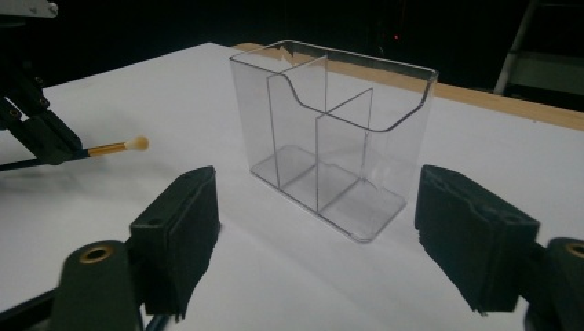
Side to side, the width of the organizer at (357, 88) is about 0.130 m.
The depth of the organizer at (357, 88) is 0.214 m.
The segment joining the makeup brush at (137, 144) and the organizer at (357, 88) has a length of 0.190 m.
